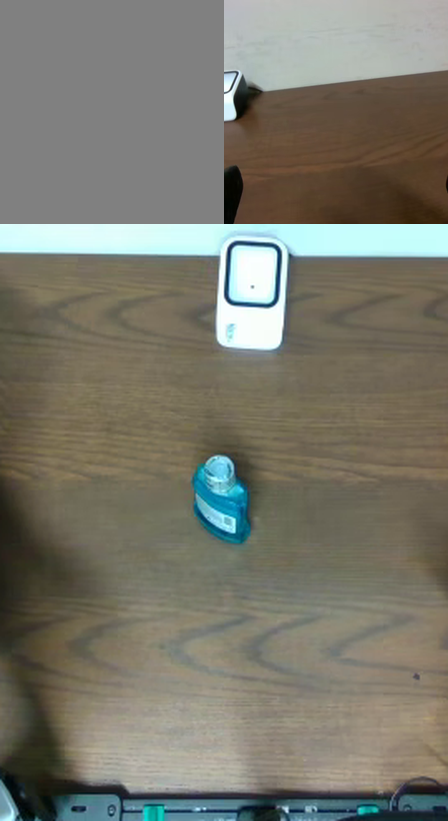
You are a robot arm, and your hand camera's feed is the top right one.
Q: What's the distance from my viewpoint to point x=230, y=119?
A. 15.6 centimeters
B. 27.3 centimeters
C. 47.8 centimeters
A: C
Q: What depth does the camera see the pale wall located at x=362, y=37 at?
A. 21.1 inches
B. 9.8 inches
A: A
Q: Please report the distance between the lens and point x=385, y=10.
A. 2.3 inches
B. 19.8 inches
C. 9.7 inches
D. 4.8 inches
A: B
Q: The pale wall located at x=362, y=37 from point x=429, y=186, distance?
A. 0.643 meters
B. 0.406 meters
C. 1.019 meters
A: B
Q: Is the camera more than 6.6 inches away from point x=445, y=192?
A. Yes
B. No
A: A
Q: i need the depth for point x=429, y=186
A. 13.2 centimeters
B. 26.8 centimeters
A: B
